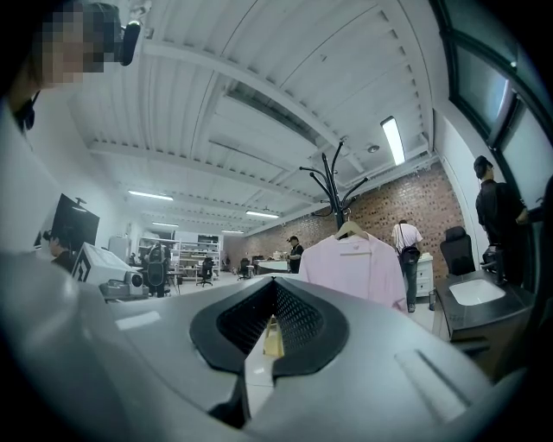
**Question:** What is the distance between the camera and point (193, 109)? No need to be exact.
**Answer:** About 1.26 metres.

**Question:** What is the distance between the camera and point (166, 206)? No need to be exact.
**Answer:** About 3.92 metres.

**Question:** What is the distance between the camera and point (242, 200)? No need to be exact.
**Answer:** About 4.06 metres.

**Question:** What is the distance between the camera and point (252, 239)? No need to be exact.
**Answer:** About 5.31 metres.

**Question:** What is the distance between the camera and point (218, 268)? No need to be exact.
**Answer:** About 5.02 metres.

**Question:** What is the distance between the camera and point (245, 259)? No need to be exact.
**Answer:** About 5.07 metres.

